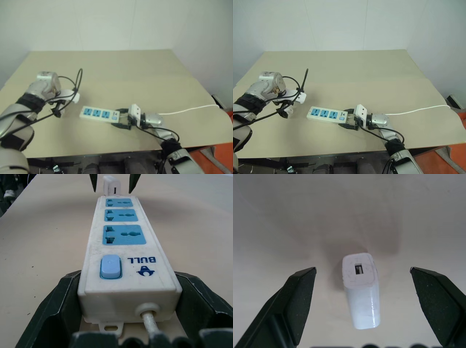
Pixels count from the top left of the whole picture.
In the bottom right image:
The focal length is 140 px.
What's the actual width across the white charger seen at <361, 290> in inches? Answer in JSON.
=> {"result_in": 0.8}
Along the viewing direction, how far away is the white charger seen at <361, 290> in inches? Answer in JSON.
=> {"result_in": 3.3}
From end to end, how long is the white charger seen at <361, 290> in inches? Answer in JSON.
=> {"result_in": 2.2}
